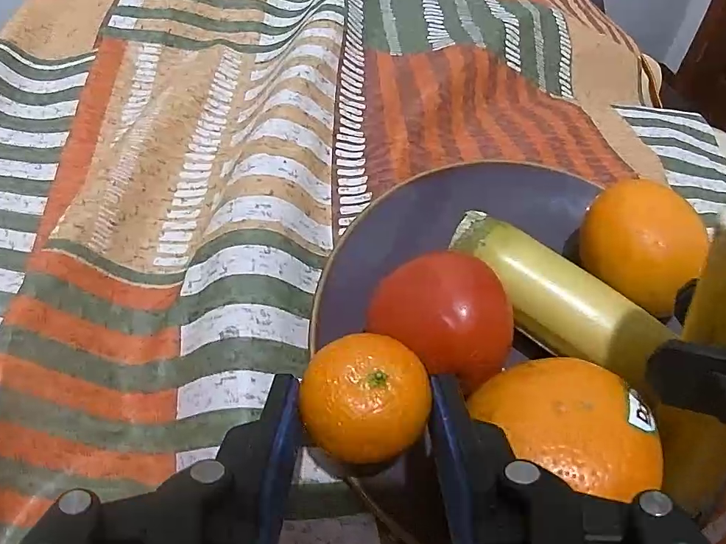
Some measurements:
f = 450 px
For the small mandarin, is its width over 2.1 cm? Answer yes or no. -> yes
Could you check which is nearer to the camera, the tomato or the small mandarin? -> small mandarin
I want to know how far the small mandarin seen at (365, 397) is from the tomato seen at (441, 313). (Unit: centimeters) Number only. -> 3.9
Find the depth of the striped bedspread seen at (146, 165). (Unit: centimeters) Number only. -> 19.8
